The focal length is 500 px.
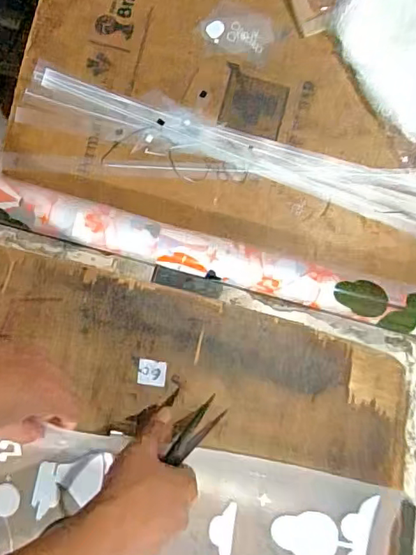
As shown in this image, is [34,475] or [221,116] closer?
[34,475]

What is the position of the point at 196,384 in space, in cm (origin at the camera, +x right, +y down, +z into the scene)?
(-1.7, 11.0, 58.4)

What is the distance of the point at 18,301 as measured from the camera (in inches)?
21.74

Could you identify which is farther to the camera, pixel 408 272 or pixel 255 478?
pixel 408 272

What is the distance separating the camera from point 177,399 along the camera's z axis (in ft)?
1.896

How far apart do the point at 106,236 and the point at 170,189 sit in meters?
0.106

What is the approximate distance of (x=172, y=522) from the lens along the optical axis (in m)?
0.483

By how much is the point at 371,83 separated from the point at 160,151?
27.9 cm

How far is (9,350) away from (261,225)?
1.097 ft

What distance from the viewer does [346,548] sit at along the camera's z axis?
0.599 m

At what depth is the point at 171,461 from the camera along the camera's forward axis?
515 mm

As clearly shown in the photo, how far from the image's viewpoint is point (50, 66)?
57.9cm

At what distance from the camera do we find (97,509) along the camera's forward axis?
41.1cm

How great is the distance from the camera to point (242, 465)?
0.559 meters

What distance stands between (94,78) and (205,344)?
35.2cm

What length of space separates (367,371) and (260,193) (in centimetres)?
23.3

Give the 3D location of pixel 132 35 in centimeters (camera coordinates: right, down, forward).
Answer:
(-9.6, -31.1, 59.0)

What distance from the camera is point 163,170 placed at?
2.017 ft

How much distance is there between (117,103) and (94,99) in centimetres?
3.0

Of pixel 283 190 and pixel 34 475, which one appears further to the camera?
pixel 283 190

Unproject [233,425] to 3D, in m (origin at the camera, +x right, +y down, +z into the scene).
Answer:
(0.022, 0.153, 0.594)
